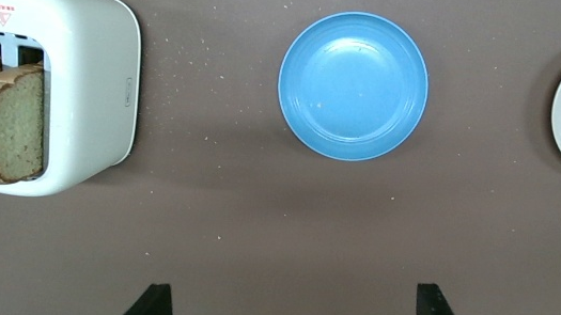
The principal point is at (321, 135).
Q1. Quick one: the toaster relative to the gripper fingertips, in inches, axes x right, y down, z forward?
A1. (-9.3, -6.6, 9.7)

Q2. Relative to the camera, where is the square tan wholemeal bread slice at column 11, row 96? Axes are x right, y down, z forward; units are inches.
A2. (-11.2, -1.4, 14.7)

